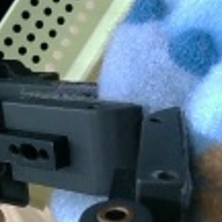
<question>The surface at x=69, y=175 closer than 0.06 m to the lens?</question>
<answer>nope</answer>
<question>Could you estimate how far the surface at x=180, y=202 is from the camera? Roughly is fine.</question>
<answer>0.07 m</answer>
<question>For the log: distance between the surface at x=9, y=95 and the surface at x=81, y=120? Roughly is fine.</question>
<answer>0.08 m</answer>
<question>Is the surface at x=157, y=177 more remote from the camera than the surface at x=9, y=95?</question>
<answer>nope</answer>
